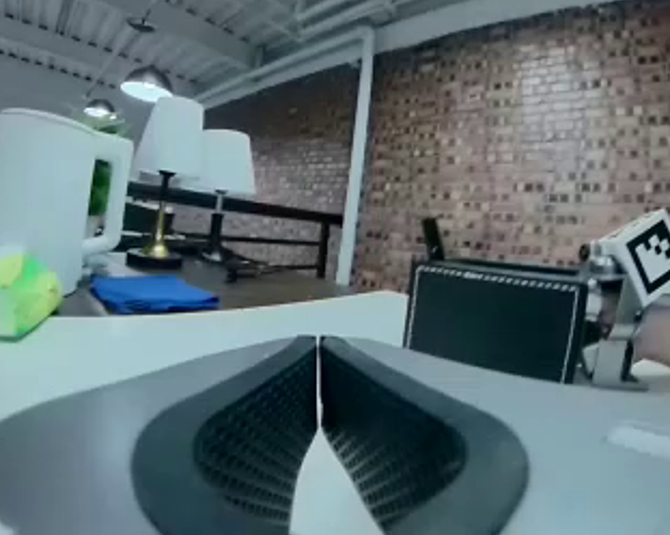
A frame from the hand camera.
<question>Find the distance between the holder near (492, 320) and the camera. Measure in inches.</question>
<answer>6.3 in</answer>
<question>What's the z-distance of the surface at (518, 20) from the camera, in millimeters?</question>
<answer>1661 mm</answer>
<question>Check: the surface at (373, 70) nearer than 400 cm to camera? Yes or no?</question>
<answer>yes</answer>
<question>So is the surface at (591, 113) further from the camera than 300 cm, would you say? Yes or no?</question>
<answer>no</answer>
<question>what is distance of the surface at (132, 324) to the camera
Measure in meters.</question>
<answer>0.327 m</answer>
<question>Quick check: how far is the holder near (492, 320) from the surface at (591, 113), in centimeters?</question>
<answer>214.9 cm</answer>
